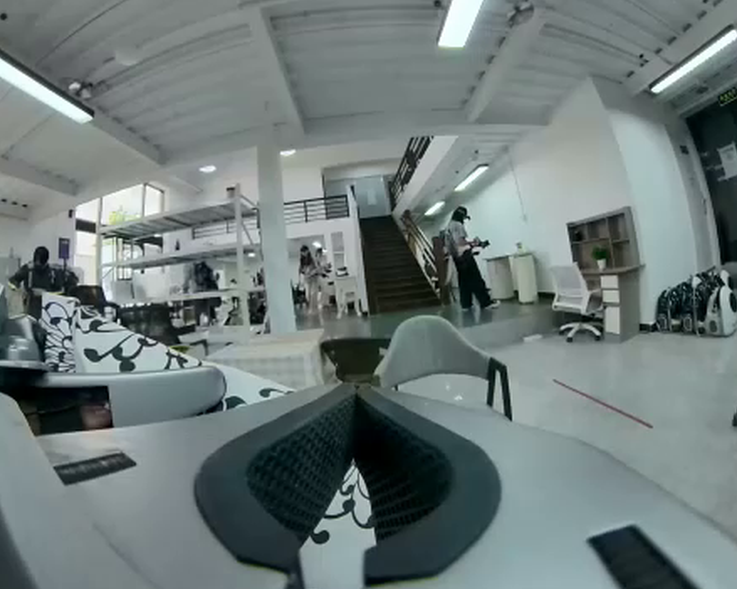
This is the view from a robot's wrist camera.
the armchair at (x=433, y=358) depth value = 1.12 meters.
the spot at pixel (x=499, y=271) depth value = 3.98 meters.
the spot at pixel (x=326, y=106) depth = 2.16 meters.
